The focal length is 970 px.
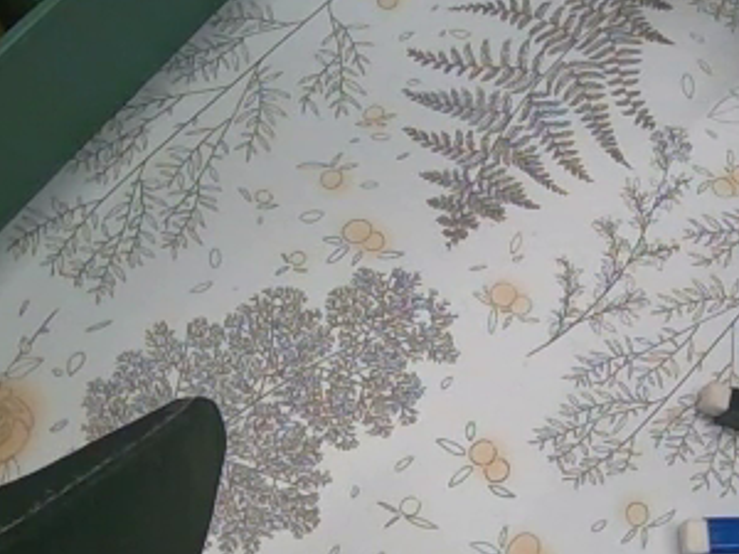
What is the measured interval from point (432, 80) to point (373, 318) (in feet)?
0.350

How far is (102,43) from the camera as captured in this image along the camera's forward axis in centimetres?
34.6

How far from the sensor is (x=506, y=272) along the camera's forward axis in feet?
1.193

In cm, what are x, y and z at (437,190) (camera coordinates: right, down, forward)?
(2.7, -3.3, 37.7)

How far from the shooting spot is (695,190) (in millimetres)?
380

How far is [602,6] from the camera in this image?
415 mm

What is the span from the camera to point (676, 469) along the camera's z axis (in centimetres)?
33.5

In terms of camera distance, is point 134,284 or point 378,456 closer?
point 378,456

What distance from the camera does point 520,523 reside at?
0.327 m

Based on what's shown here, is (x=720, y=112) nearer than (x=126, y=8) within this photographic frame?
No

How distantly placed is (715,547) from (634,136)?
16.8 cm

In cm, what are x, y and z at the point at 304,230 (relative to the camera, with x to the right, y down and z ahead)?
(-2.3, -1.7, 36.9)

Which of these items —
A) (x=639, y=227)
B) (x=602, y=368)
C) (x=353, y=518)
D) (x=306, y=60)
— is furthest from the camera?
(x=306, y=60)

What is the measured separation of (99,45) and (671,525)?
10.13 inches

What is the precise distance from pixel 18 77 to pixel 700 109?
0.259 metres

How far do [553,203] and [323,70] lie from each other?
107 millimetres

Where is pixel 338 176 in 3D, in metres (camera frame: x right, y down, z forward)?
(-0.011, -0.039, 0.378)

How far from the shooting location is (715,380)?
1.142 ft

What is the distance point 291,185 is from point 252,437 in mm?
98

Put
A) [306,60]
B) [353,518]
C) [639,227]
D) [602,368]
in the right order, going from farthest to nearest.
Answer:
[306,60] > [639,227] > [602,368] > [353,518]

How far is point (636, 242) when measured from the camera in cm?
37.0

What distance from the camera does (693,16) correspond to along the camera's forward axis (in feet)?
1.358

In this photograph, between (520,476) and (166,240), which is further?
(166,240)
